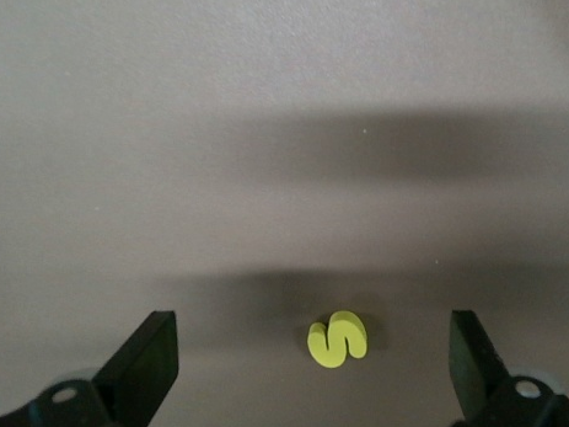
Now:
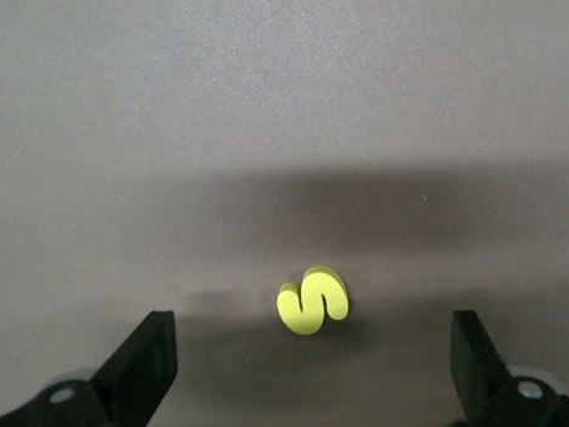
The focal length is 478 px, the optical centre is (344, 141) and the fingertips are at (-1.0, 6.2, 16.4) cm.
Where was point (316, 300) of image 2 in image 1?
[340, 341]
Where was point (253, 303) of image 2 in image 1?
[287, 337]
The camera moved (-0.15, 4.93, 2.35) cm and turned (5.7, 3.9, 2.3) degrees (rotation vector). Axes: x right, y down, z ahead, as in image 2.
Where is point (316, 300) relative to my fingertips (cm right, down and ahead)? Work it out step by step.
In image 1: (340, 341)
Lens distortion: small
With the camera's turn undone = (340, 341) rotated by (-5.7, -3.9, -2.3) degrees = (316, 401)
Parallax in y = 401 - 300 = 101 px
Pixels from centre = 401 - 141 = 260 px
Depth = (focal length * move down - pixels from centre * move ahead) / parallax = (478 * 4.93 - 260 * 2.35) / 101 = (2356.54 - 611) / 101 = 1745.54 / 101 = 17.3 cm
Right of the camera = (x - centre x) * depth / focal length = (316 - 344) * 17.3 / 478 = -1.0 cm
Down from the camera = (y - centre y) * depth / focal length = (300 - 141) * 17.3 / 478 = 5.8 cm
Offset = (right, down, depth) - fingertips = (-1.0, 5.8, 17.3) - (-1.0, 6.2, 16.4) = (0.0, -0.4, 0.9) cm
Between the fingers? maybe
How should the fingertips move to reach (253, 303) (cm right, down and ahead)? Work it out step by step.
In image 1: (287, 337)
Lens distortion: small
With the camera's turn undone = (287, 337) rotated by (-5.7, -3.9, -2.3) degrees = (259, 400)
Parallax in y = 400 - 303 = 97 px
Pixels from centre = 400 - 141 = 259 px
Depth = (focal length * move down - pixels from centre * move ahead) / parallax = (478 * 4.93 - 259 * 2.35) / 97 = (2356.54 - 608.65) / 97 = 1747.89 / 97 = 18.0 cm
Right of the camera = (x - centre x) * depth / focal length = (253 - 344) * 18.0 / 478 = -3.4 cm
Down from the camera = (y - centre y) * depth / focal length = (303 - 141) * 18.0 / 478 = 6.1 cm
Offset = (right, down, depth) - fingertips = (-3.4, 6.1, 18.0) - (-1.0, 6.2, 16.4) = (-2.4, -0.1, 1.6) cm
Between the fingers? no
